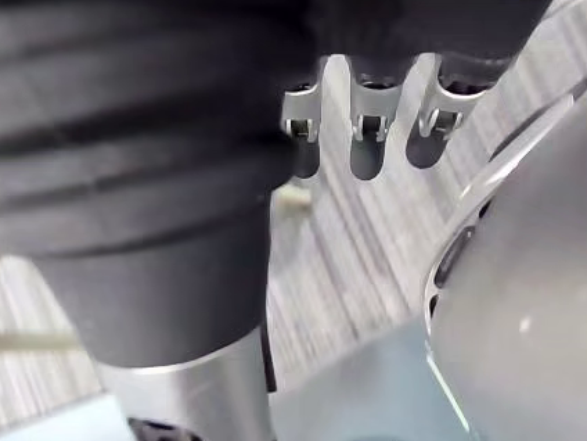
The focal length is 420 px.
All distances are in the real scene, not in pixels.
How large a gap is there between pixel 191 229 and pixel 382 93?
110 mm

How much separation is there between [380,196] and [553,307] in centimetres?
57.3

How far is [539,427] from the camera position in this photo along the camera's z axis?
8.9cm

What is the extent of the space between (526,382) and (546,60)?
0.595 metres

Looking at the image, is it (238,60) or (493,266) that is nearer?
(238,60)

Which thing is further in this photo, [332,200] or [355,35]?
[332,200]

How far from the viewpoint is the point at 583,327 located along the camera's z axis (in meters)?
0.078

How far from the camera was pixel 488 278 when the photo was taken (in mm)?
105

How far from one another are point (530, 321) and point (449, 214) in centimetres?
53.8

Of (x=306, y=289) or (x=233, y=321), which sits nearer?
(x=233, y=321)

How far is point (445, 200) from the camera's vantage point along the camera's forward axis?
0.606 meters

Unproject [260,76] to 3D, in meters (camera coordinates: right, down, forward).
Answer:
(-0.004, -0.018, 0.055)

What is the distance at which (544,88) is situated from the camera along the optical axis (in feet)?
1.841

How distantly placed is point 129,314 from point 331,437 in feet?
0.817

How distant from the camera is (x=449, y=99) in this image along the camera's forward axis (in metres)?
0.137

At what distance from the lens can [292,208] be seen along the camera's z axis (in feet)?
2.370

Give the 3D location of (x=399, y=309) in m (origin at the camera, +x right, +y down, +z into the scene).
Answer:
(0.161, 0.135, 0.619)

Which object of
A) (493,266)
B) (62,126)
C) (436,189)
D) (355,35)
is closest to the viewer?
(62,126)

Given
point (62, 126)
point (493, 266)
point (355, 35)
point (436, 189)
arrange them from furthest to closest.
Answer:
point (436, 189)
point (493, 266)
point (355, 35)
point (62, 126)

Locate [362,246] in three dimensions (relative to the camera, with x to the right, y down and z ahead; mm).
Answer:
(109, 41, 657)

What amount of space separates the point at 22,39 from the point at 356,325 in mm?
645

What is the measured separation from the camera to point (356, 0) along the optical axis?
0.067 meters

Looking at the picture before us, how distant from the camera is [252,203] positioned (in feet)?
0.191
